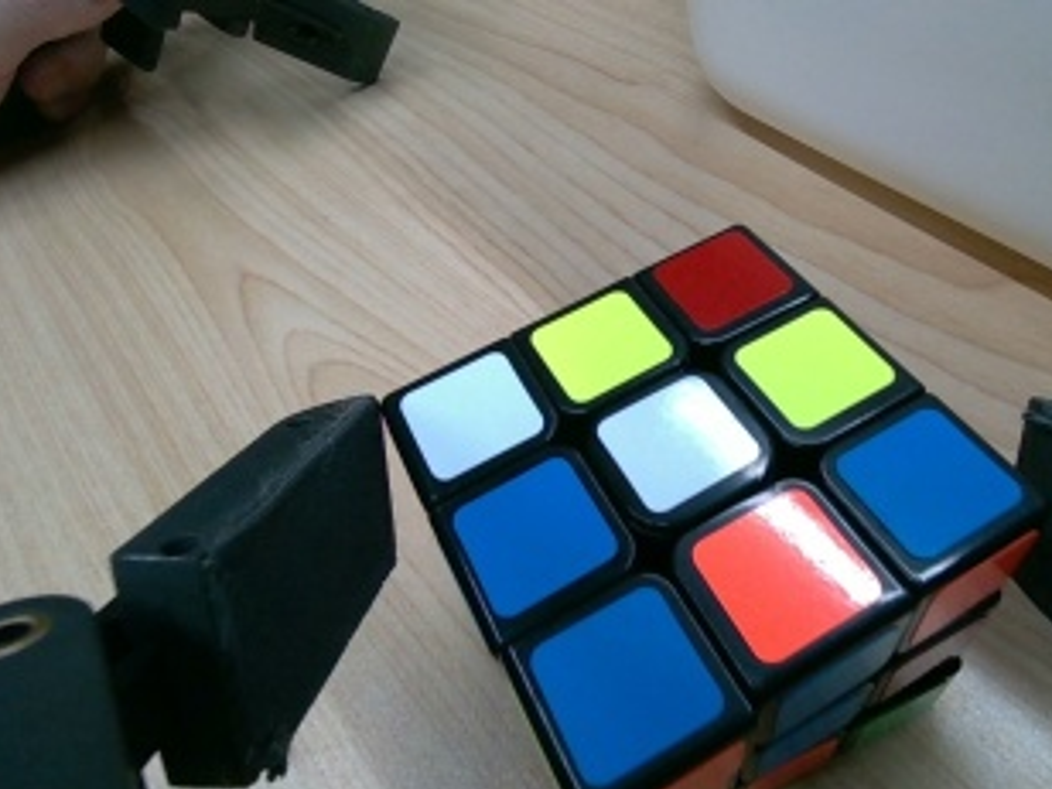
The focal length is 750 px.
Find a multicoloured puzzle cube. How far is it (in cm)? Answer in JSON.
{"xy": [736, 527], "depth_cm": 6.9}
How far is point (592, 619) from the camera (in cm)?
7.4
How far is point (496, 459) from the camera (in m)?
0.076
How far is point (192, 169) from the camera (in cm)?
23.8
